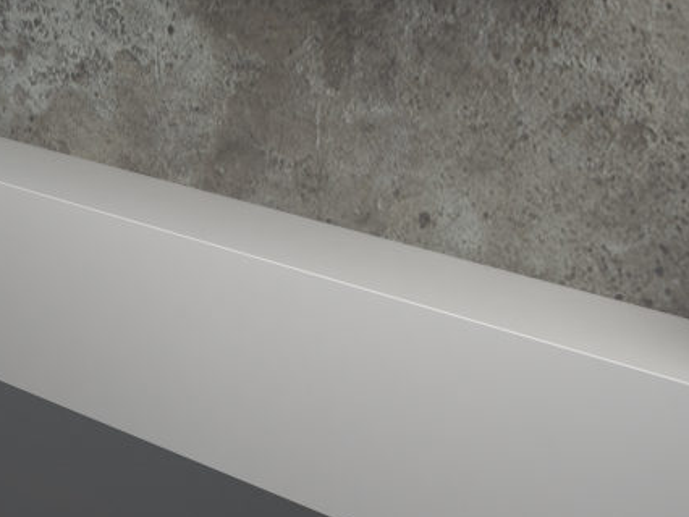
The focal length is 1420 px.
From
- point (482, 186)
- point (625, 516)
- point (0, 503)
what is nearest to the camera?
point (625, 516)

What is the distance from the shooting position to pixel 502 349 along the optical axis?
2086 millimetres

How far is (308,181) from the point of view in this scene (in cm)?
256

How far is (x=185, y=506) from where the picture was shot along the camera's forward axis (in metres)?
2.28

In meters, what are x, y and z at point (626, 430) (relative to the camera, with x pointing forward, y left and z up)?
(2.00, -0.38, -0.23)

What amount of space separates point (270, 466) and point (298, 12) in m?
0.79

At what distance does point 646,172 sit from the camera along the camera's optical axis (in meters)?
2.22

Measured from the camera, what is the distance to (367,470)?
7.39 ft

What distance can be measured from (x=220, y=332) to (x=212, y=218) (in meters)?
0.24

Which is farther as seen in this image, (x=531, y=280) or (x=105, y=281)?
(x=105, y=281)

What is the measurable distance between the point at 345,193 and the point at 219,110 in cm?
31

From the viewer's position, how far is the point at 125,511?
2240 mm

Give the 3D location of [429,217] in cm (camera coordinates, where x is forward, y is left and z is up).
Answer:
(244, -14, 7)

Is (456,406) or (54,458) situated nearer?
(456,406)

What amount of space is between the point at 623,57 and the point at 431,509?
75 cm

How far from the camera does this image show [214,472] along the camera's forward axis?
241cm

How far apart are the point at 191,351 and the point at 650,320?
0.75m

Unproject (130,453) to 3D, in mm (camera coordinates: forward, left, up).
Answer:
(2448, 369, -335)

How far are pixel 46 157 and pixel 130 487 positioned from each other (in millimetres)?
810

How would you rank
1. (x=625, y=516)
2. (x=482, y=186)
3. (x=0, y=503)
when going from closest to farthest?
1. (x=625, y=516)
2. (x=0, y=503)
3. (x=482, y=186)

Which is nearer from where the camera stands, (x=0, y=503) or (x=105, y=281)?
(x=0, y=503)

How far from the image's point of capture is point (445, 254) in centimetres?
244

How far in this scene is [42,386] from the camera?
2629 mm
